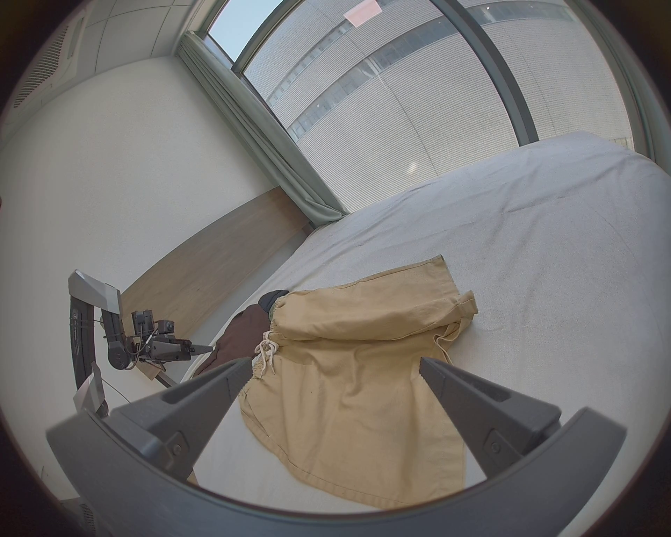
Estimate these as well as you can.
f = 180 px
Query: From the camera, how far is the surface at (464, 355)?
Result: Its depth is about 7.2 in.
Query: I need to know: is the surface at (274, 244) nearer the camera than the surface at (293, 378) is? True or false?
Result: False
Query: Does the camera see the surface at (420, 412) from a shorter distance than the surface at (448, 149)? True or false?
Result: True
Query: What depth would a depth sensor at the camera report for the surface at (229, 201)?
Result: Roughly 41.7 in.
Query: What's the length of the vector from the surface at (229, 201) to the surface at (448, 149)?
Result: About 55.1 in apart.
